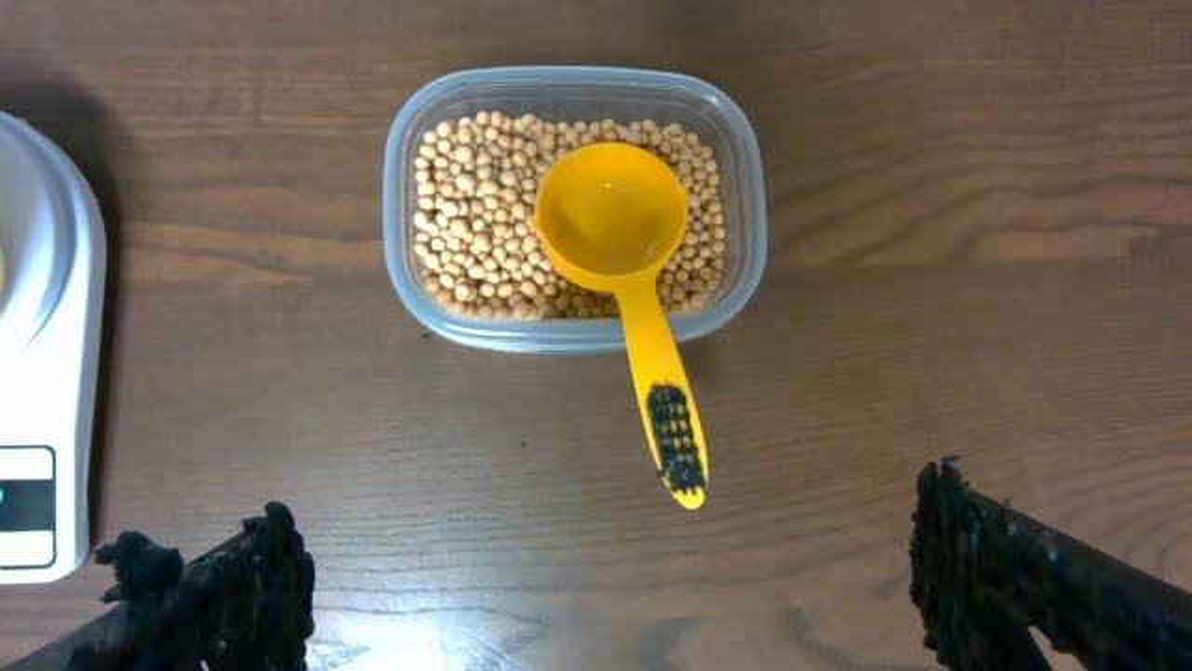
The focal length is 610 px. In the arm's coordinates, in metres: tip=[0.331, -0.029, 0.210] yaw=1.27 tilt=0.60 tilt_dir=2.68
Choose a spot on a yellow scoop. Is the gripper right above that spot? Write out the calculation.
Yellow scoop: at (609, 220)
Where the gripper would land: (545, 468)
Error right in the image ≈ 0.025 m
Error up in the image ≈ 0.111 m
Image right, in the arm's axes = (cos(yaw), sin(yaw)) = (cos(1.27), sin(1.27)) = (0.296, 0.955)
Image up, in the arm's axes = (-sin(yaw), cos(yaw)) = (-0.955, 0.296)
Move = error right * image right + error up * image up = 0.025 * (0.296, 0.955) + 0.111 * (-0.955, 0.296) = (-0.099, 0.057) m
Goal = tip + move = (0.331, -0.029) + (-0.099, 0.057) = (0.232, 0.028) m
Length of the move = sqrt((-0.099)^2 + 0.057^2) = 0.114 m
Lined up (within 0.02 m)? 0.114 >= 0.02, so no
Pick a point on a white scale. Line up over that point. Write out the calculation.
White scale: at (51, 224)
Where the gripper would land: (545, 468)
Error right in the image ≈ -0.223 m
Error up in the image ≈ 0.108 m
Image right, in the arm's axes = (cos(yaw), sin(yaw)) = (cos(1.27), sin(1.27)) = (0.296, 0.955)
Image up, in the arm's axes = (-sin(yaw), cos(yaw)) = (-0.955, 0.296)
Move = error right * image right + error up * image up = -0.223 * (0.296, 0.955) + 0.108 * (-0.955, 0.296) = (-0.169, -0.181) m
Goal = tip + move = (0.331, -0.029) + (-0.169, -0.181) = (0.162, -0.210) m
Length of the move = sqrt((-0.169)^2 + (-0.181)^2) = 0.248 m
Already lined up (within 0.02 m)? 0.248 >= 0.02, so no
